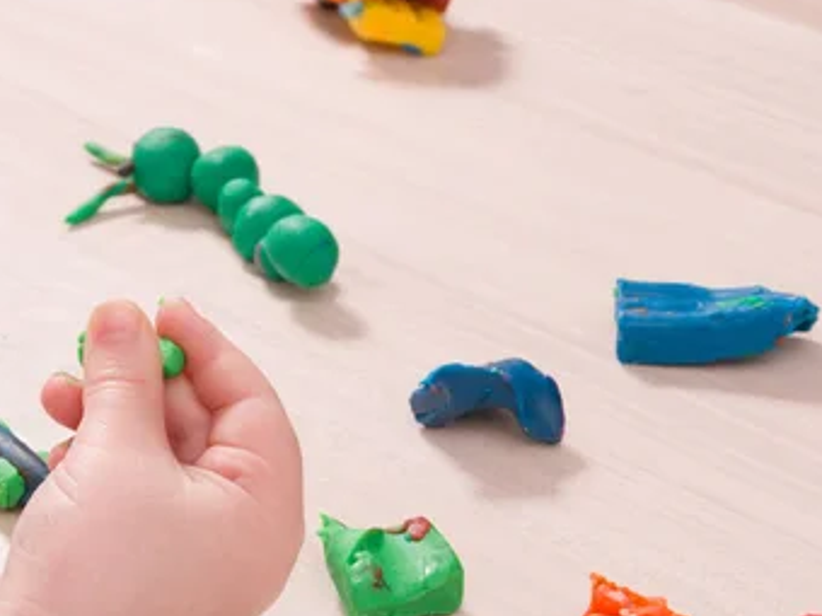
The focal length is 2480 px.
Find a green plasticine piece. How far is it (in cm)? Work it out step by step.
Pixel: (392, 571)
Opposite edges: (327, 556), (462, 588)
Apparent size = sqrt((462 - 327)^2 + (588 - 556)^2) = 139 px
Real size ≈ 3.0 cm
Depth = focal length * real size / apparent size = 2480 * 3.0 / 139 = 53.5 cm
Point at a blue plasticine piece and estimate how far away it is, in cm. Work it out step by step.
Pixel: (702, 322)
Opposite edges: (620, 324), (818, 317)
Apparent size = sqrt((818 - 620)^2 + (324 - 317)^2) = 198 px
Real size ≈ 4.9 cm
Depth = focal length * real size / apparent size = 2480 * 4.9 / 198 = 61.4 cm
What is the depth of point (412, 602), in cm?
53.9
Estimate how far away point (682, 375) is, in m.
0.614
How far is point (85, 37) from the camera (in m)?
0.762
